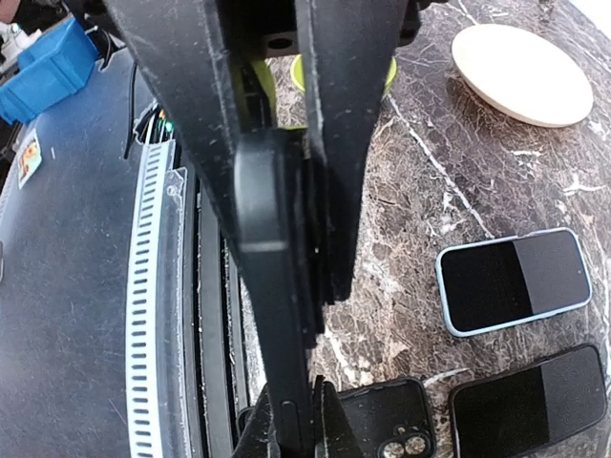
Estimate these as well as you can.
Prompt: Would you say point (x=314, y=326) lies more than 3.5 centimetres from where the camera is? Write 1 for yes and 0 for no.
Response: 1

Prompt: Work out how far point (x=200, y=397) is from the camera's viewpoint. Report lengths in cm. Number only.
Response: 25.4

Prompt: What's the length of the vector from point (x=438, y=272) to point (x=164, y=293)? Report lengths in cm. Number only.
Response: 25.0

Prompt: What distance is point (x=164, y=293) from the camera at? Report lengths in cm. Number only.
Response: 29.7

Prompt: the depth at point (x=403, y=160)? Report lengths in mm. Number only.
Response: 311

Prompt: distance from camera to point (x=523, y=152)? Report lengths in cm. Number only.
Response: 28.9

